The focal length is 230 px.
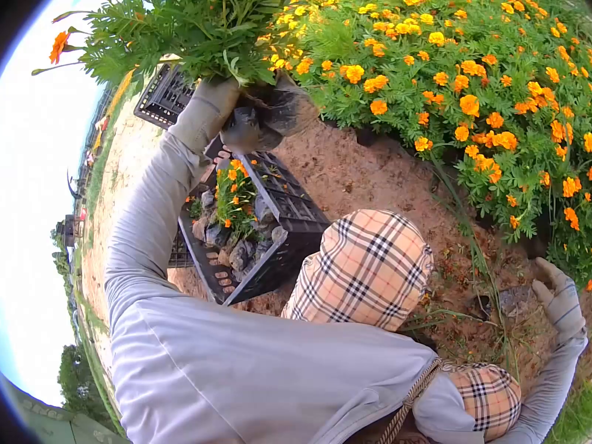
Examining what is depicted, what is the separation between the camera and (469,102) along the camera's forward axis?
0.905 ft

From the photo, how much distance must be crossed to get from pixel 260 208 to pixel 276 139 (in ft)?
1.055

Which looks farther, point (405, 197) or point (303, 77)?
point (405, 197)

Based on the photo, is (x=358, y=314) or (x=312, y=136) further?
(x=312, y=136)

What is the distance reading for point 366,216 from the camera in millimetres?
286

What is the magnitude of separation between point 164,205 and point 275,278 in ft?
1.758

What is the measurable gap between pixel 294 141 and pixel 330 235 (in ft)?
2.050

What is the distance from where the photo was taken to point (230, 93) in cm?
22.1

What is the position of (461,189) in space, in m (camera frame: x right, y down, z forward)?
(0.462, -0.096, 0.513)

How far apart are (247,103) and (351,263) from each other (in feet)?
0.760

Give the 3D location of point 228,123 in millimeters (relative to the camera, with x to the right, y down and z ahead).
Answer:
(-86, -121, 256)

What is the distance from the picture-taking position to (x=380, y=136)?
25.61 inches

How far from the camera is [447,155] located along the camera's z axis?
16.88 inches

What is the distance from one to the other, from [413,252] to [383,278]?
0.161 feet

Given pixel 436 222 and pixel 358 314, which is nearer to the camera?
pixel 358 314

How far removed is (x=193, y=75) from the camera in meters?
0.181

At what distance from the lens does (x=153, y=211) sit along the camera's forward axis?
221mm

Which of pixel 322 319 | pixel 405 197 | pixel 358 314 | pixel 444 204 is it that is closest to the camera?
pixel 358 314

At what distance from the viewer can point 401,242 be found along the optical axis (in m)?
0.249

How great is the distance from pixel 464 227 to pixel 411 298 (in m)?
0.386

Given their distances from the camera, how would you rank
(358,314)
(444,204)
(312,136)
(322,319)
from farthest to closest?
1. (312,136)
2. (444,204)
3. (322,319)
4. (358,314)

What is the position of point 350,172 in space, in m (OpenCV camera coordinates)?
(0.173, -0.161, 0.706)

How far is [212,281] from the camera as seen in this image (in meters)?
0.688
